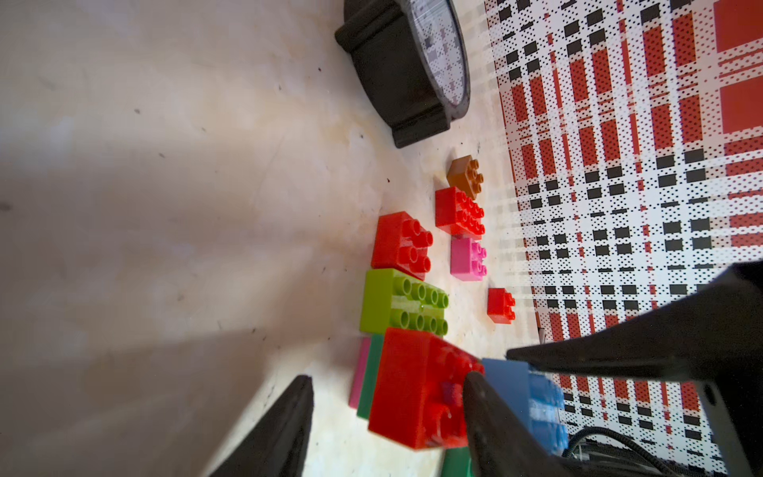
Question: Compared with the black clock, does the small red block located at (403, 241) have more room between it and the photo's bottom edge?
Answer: no

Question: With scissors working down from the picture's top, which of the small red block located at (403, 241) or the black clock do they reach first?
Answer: the black clock

